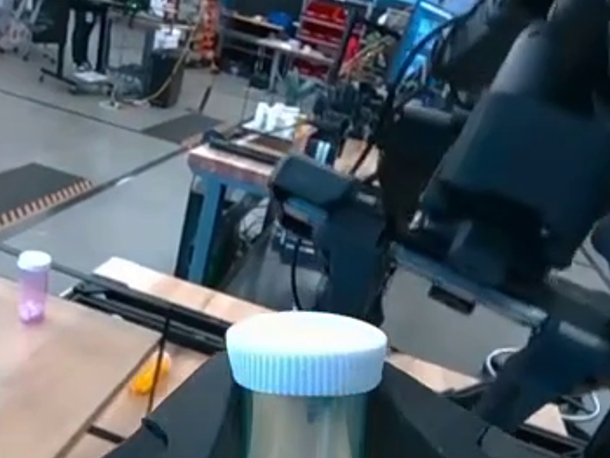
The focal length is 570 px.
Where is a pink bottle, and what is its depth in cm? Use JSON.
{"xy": [35, 260], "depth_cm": 50.0}
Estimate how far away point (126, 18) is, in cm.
555.4
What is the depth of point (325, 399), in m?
0.090
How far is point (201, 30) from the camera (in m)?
5.570
